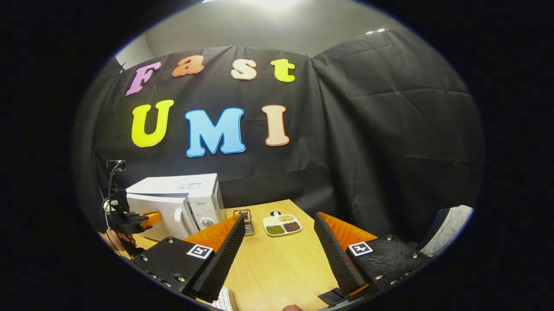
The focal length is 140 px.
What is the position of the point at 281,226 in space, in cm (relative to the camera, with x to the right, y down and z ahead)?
(1.6, 32.8, 52.1)

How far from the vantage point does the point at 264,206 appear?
0.763 metres

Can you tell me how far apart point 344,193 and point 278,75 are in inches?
40.64

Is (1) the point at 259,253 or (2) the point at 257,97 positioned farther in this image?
(2) the point at 257,97

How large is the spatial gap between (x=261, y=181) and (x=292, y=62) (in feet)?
3.575

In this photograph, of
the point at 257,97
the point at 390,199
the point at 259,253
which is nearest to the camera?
the point at 259,253

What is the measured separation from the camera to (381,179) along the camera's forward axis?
0.581 m

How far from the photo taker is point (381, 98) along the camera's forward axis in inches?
20.21

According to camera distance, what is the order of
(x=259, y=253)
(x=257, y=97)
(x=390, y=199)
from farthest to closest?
1. (x=257, y=97)
2. (x=390, y=199)
3. (x=259, y=253)

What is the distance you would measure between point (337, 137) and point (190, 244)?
0.900 meters

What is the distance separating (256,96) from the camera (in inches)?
31.75

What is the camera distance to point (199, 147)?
696 millimetres

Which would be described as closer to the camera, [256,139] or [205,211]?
[205,211]

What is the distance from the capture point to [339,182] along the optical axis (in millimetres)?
833

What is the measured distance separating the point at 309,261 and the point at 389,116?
0.774 metres

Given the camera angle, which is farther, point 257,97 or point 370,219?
point 257,97

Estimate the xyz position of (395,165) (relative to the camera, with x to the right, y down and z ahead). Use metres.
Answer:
(0.579, 0.038, 0.504)

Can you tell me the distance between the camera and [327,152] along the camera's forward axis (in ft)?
3.023

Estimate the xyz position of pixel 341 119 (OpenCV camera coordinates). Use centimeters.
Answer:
(40.4, -28.5, 79.6)

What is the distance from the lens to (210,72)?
68.3 cm

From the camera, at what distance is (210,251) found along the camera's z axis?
0.202ft

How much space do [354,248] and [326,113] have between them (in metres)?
0.991

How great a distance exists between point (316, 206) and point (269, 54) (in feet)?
4.554
